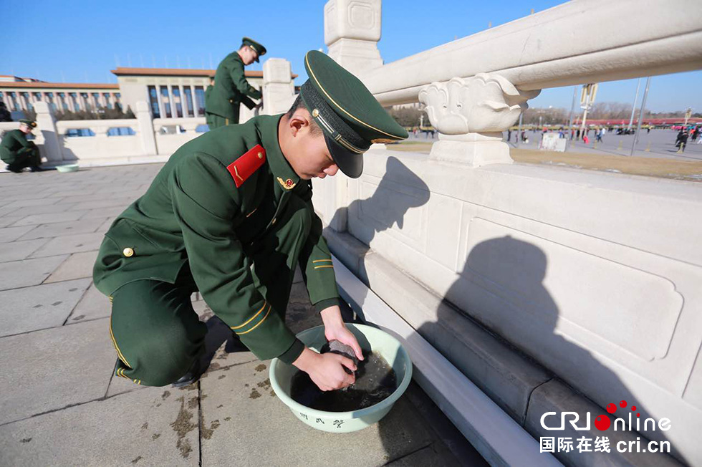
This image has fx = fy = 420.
**Question:** Tell me the actual length of the soldier's peaked cap at (346, 113). A rough figure will do. Answer in a sentence.
**Answer:** The overall length of the soldier's peaked cap at (346, 113) works out to 27 centimeters.

**Question:** What's the distance to the soldier's peaked cap at (346, 113) from the camera position? A rough figure will do. Answer in a sentence.
**Answer:** The soldier's peaked cap at (346, 113) lies at roughly 95 centimeters from the camera.

**Question:** Using depth, how far is the soldier's peaked cap at (346, 113) from the green uniform trousers at (172, 316)? A rough figure will do. Answer in a sentence.
**Answer:** The distance from the soldier's peaked cap at (346, 113) to the green uniform trousers at (172, 316) is 71 centimeters.

